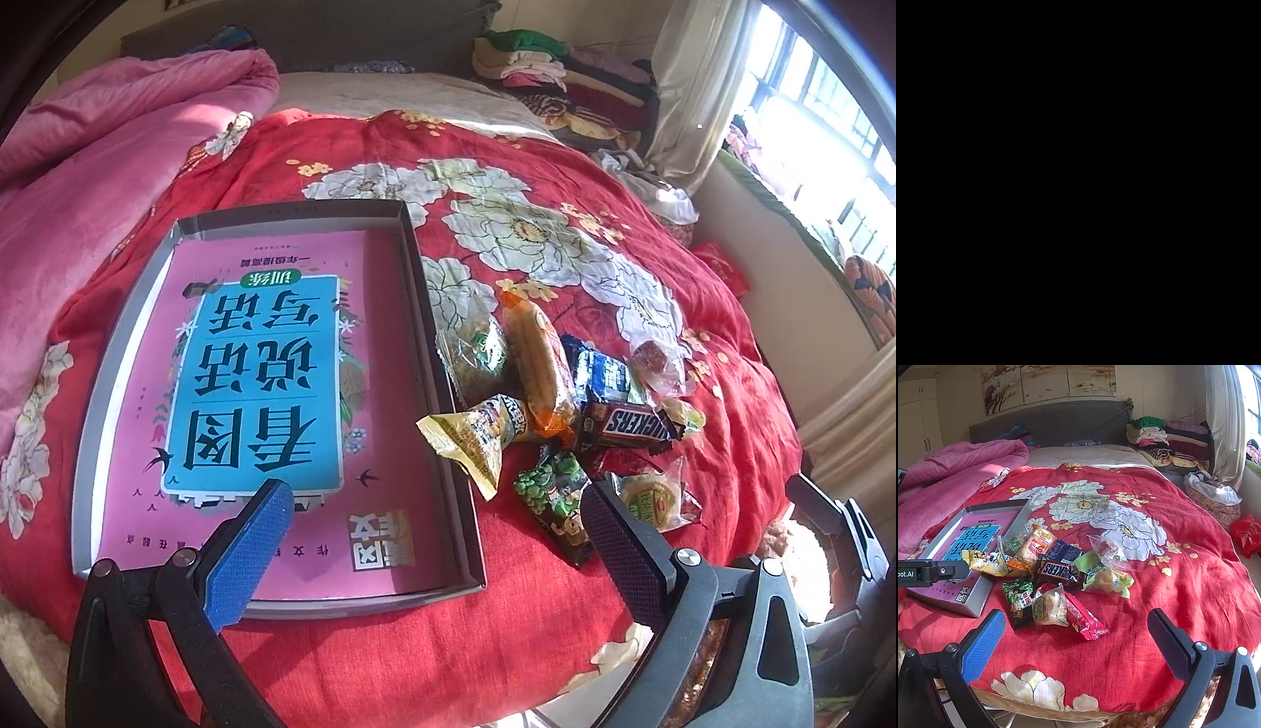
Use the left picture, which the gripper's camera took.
Q: Estimate the camera's range to the orange packet near <540, 364>.
A: 192 millimetres
Q: camera to the shallow grey box near <391, 392> longer than camera to pixel <232, 514>? (Y/N)
A: Y
Q: Find the distance between the yellow packet near <477, 434> and the camera.
A: 136 millimetres
Q: Need depth of the green pea packet near <551, 496> from the camera.
A: 175 millimetres
Q: Find the depth of pixel <589, 529>.
A: 100 millimetres
Q: From the camera, how far is pixel <572, 343>?
A: 233 millimetres
